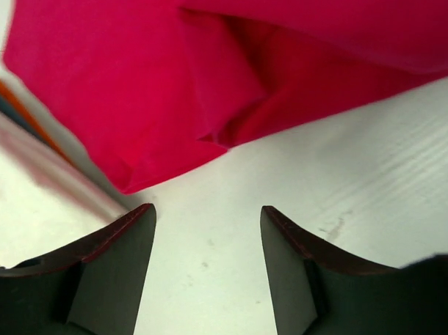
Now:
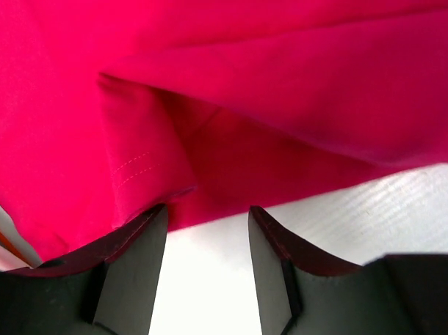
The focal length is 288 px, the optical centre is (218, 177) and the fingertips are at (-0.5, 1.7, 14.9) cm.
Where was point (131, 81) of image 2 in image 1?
[205, 11]
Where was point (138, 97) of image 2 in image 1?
[209, 25]
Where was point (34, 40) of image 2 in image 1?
out of view
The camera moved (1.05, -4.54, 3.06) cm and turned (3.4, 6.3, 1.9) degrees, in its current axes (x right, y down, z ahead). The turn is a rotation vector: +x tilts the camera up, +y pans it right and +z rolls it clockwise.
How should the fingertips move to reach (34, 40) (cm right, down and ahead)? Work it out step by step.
Same point in image 1: out of view, so can't triangulate
Depth ≈ 18.7 cm
Right of the camera ≈ -12.1 cm
Down from the camera ≈ -9.1 cm
Offset = (right, down, depth) - fingertips = (-12.1, -9.1, 18.7) - (-0.5, 1.7, 14.9) = (-11.6, -10.8, 3.8) cm
Between the fingers? no
